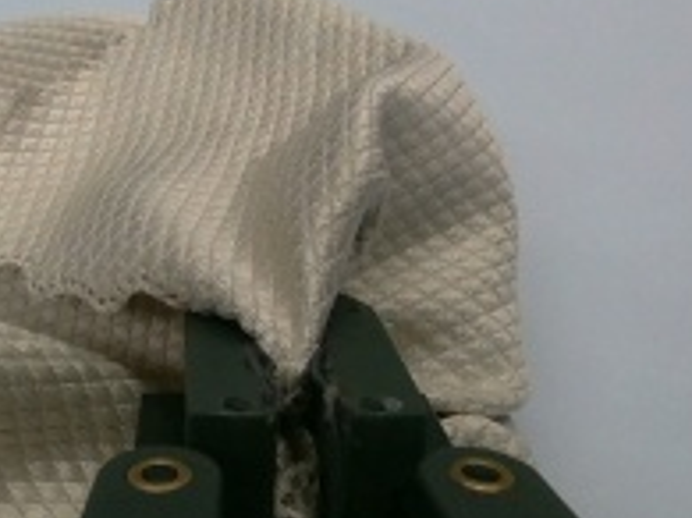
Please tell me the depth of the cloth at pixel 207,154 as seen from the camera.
It's 131 millimeters away.
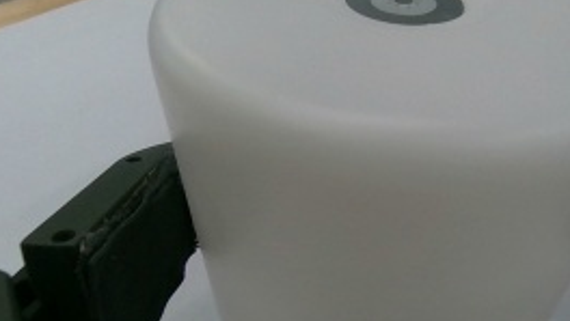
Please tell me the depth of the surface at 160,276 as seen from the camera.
It's 85 millimeters away.
